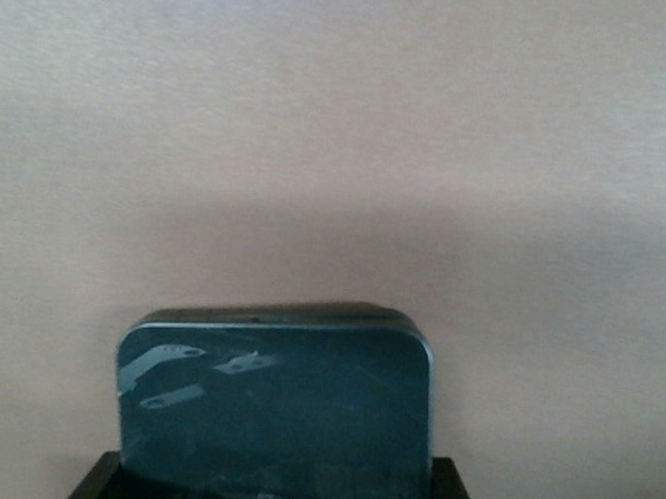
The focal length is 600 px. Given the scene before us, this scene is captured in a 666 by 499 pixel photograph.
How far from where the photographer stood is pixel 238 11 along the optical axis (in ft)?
0.454

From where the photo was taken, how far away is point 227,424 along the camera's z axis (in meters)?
0.135

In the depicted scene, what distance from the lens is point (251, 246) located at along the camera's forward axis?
0.146 m

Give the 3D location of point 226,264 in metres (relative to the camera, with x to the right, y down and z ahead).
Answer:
(-0.026, 0.004, 0.147)

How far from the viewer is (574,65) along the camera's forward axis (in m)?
0.143

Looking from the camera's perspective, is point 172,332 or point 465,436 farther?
point 465,436

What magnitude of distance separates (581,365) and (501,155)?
5.8 cm

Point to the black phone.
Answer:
(274, 416)

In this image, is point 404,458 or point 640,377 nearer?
point 404,458

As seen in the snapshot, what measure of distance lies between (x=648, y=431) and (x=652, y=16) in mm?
105

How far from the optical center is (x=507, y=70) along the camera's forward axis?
14.3 cm

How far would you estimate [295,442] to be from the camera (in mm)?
135

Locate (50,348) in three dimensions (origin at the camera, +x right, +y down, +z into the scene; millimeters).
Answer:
(-71, 25, 148)

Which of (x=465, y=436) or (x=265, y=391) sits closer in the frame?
(x=265, y=391)

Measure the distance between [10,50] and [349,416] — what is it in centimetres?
11.5

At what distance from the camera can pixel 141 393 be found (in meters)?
0.137

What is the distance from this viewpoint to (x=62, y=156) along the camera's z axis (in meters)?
0.142
